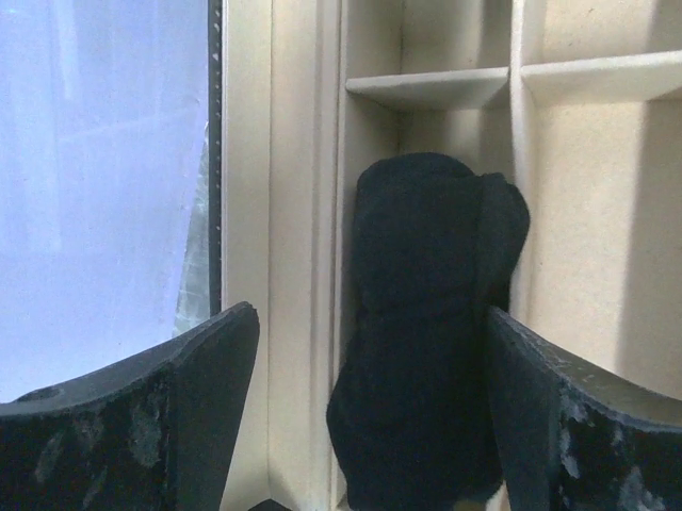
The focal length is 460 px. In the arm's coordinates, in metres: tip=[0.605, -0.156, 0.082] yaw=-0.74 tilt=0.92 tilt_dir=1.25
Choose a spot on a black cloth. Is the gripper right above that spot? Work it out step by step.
Black cloth: at (439, 217)
Going straight down, the gripper lands at: (367, 312)
Error right in the image: about 0.025 m
Error up in the image: about 0.031 m
Image right, in the arm's axes = (cos(yaw), sin(yaw)) = (cos(-0.74), sin(-0.74)) = (0.738, -0.674)
Image up, in the arm's axes = (-sin(yaw), cos(yaw)) = (0.674, 0.738)
Move = error right * image right + error up * image up = 0.025 * (0.738, -0.674) + 0.031 * (0.674, 0.738) = (0.039, 0.006) m
Target = tip + move = (0.605, -0.156) + (0.039, 0.006) = (0.644, -0.150) m
Length of the move = sqrt(0.039^2 + 0.006^2) = 0.039 m
Lined up (within 0.02 m)? 0.039 >= 0.02, so no
